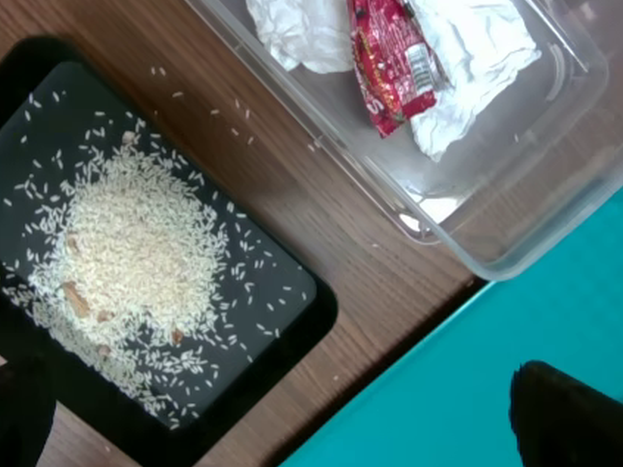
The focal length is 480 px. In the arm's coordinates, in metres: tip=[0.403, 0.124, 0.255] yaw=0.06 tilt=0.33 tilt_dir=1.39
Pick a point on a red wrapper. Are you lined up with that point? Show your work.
Red wrapper: pixel (396, 74)
Spot straight below the gripper: (256, 206)
Gap right in the image ≈ 0.093 m
Gap up in the image ≈ 0.094 m
Image right, in the arm's axes = (cos(yaw), sin(yaw)) = (cos(0.06), sin(0.06)) = (0.998, 0.060)
Image up, in the arm's axes = (-sin(yaw), cos(yaw)) = (-0.060, 0.998)
Move = gap right * image right + gap up * image up = 0.093 * (0.998, 0.060) + 0.094 * (-0.060, 0.998) = (0.087, 0.099) m
Target = tip + move = (0.403, 0.124) + (0.087, 0.099) = (0.490, 0.223) m
Length of the move = sqrt(0.087^2 + 0.099^2) = 0.132 m
Lined up (within 0.02 m)? 0.132 >= 0.02, so no
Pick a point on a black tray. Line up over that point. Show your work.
Black tray: pixel (43, 97)
Spot straight below the gripper: (256, 206)
Gap right in the image ≈ -0.148 m
Gap up in the image ≈ 0.077 m
Image right, in the arm's axes = (cos(yaw), sin(yaw)) = (cos(0.06), sin(0.06)) = (0.998, 0.060)
Image up, in the arm's axes = (-sin(yaw), cos(yaw)) = (-0.060, 0.998)
Move = gap right * image right + gap up * image up = -0.148 * (0.998, 0.060) + 0.077 * (-0.060, 0.998) = (-0.152, 0.068) m
Target = tip + move = (0.403, 0.124) + (-0.152, 0.068) = (0.251, 0.192) m
Length of the move = sqrt((-0.152)^2 + 0.068^2) = 0.167 m
Lined up to begin with (within 0.02 m)? 0.167 >= 0.02, so no
